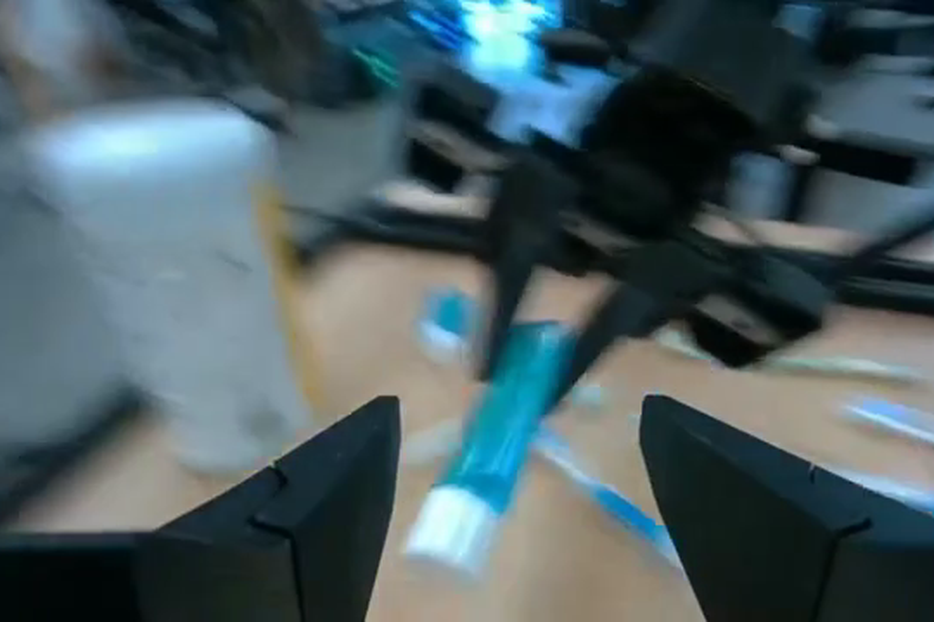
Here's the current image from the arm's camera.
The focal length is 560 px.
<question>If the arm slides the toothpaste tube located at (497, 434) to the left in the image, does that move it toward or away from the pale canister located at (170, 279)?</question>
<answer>toward</answer>
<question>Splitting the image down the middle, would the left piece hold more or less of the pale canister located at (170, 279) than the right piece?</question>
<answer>more</answer>
